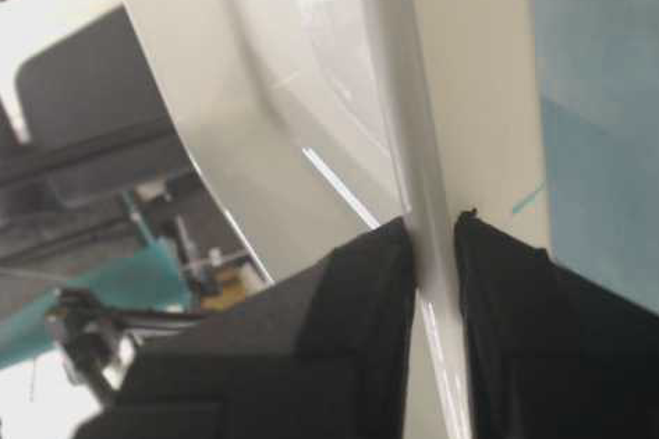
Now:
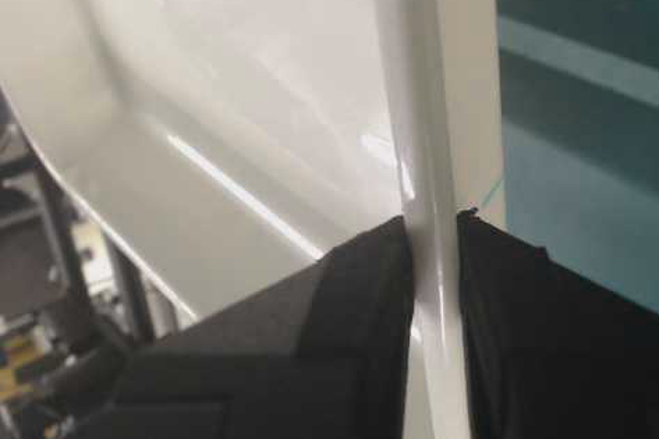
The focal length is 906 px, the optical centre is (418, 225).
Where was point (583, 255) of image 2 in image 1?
out of view
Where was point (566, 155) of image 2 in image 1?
out of view
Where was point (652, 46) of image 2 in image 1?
out of view
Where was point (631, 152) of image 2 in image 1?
out of view
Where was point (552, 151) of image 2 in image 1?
out of view
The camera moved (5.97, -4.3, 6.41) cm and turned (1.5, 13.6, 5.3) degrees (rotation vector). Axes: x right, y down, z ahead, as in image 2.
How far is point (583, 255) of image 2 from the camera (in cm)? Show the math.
Match in image 1: out of view, so can't triangulate
Depth by eye ≈ 31.5 cm
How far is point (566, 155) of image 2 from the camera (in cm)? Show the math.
Match in image 1: out of view, so can't triangulate
Depth by eye ≈ 30.7 cm
